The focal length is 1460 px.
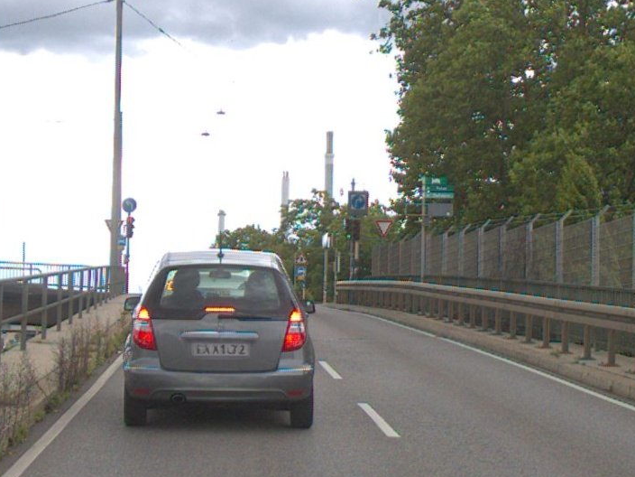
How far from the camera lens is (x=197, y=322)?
42.9ft

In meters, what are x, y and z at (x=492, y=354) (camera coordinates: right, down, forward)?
(2.95, 1.86, 24.60)

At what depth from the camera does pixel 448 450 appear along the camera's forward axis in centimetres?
1234

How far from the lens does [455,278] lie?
3704 cm

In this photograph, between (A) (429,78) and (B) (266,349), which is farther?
(A) (429,78)

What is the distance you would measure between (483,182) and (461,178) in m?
2.66

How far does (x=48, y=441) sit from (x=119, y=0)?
1884 inches

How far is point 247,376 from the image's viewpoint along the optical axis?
12.8 m

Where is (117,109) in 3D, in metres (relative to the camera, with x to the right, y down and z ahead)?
(-7.99, -4.90, 58.10)

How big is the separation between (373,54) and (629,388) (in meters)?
35.0

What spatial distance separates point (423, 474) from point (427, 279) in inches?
1200

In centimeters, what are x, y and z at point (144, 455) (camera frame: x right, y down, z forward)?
(-139, 166, 1159)

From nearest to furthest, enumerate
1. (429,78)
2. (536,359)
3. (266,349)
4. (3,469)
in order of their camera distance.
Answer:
(3,469)
(266,349)
(536,359)
(429,78)

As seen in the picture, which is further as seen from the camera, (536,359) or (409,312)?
(409,312)

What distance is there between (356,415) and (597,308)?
23.2ft

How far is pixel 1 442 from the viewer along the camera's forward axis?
10873 millimetres

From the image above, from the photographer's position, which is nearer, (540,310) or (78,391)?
(78,391)

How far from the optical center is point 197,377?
1282 cm

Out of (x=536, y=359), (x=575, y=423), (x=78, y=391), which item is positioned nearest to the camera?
(x=575, y=423)

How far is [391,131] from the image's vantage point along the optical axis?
167ft

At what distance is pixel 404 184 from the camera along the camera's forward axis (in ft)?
167

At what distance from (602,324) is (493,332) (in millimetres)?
9096

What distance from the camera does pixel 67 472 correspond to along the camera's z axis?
10.5 metres
